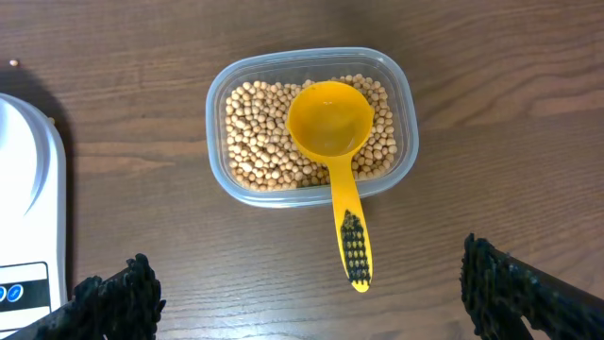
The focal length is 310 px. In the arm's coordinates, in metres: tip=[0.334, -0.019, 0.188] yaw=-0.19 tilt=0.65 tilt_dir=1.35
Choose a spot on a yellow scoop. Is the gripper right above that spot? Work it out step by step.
Yellow scoop: pixel (329, 119)
Spot straight below the gripper: (294, 250)
Error right in the picture ≈ 0.027 m
Error up in the picture ≈ 0.107 m
Picture right, in the arm's axes = (cos(yaw), sin(yaw)) = (cos(-0.19), sin(-0.19)) = (0.982, -0.189)
Picture up, in the arm's axes = (-sin(yaw), cos(yaw)) = (0.189, 0.982)
Move = error right * picture right + error up * picture up = 0.027 * (0.982, -0.189) + 0.107 * (0.189, 0.982) = (0.047, 0.100) m
New position = tip + move = (0.334, -0.019) + (0.047, 0.100) = (0.381, 0.081) m
Length of the move = sqrt(0.047^2 + 0.100^2) = 0.110 m
Lined up (within 0.02 m)? 0.110 >= 0.02, so no
